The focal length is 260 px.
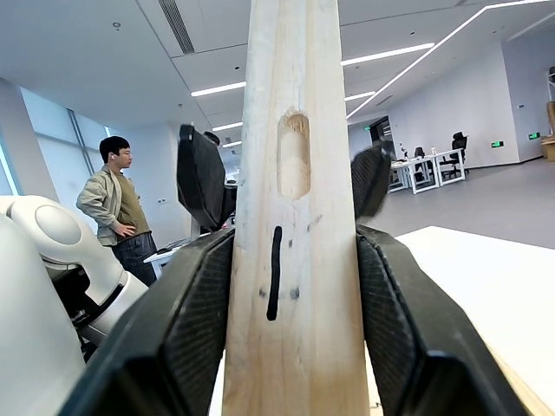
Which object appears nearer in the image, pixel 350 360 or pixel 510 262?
pixel 350 360

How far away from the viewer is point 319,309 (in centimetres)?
7.6

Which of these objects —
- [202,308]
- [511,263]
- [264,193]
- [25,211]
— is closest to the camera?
[202,308]

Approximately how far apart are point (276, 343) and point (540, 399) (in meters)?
0.335

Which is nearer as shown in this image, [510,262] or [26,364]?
[26,364]

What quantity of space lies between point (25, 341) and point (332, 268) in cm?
24.5

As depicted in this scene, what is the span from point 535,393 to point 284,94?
38.1 centimetres

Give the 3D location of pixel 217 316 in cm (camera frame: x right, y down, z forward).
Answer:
(-2.0, 2.7, 7.3)

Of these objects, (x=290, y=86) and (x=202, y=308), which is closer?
(x=202, y=308)

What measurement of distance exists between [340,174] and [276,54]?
0.183 ft

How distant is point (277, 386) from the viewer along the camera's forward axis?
0.071m

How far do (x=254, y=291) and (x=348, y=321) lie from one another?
1.11 inches

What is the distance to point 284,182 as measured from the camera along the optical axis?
89mm

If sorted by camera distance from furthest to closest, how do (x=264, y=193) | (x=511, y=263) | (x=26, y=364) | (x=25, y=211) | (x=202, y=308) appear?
(x=511, y=263), (x=25, y=211), (x=26, y=364), (x=264, y=193), (x=202, y=308)

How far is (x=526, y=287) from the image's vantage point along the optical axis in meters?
0.438

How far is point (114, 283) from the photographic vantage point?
0.966 ft

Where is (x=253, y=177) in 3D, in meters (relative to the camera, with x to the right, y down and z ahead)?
(-0.012, -0.015, 0.088)

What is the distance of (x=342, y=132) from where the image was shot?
0.095 meters

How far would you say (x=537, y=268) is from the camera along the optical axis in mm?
480

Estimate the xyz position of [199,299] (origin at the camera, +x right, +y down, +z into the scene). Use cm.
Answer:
(-2.1, 1.9, 6.3)

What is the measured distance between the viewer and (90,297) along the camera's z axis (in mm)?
274

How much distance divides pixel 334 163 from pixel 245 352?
0.065 m

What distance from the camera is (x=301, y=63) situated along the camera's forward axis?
0.101 meters
